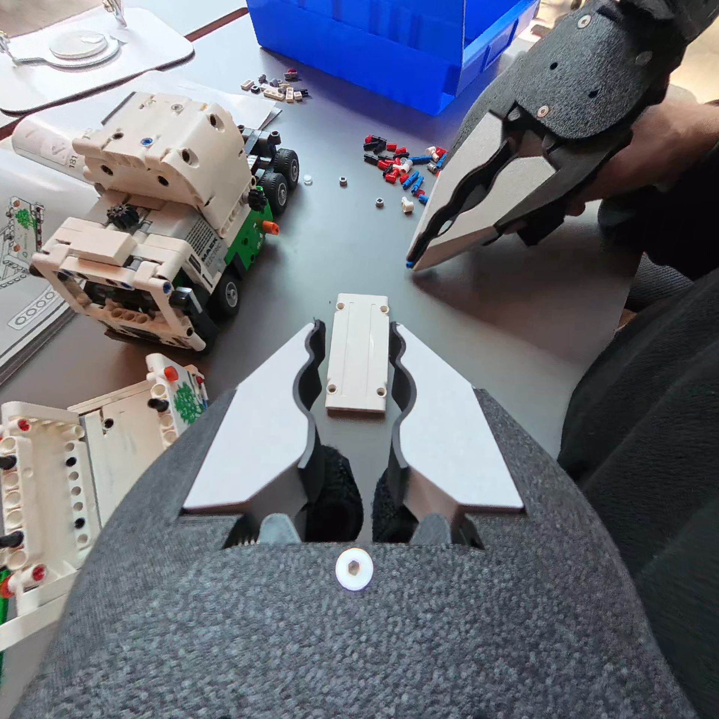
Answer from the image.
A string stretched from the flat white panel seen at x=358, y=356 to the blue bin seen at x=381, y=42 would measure 33.7 cm.
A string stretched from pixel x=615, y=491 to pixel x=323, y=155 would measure 35.2 cm.
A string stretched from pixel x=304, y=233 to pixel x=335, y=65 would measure 25.5 cm.
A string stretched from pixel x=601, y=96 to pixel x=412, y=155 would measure 18.3 cm.
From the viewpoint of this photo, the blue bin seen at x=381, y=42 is 30.8 cm away.
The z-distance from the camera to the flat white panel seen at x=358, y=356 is 20.8 cm.
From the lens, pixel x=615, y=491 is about 14.3 cm away.
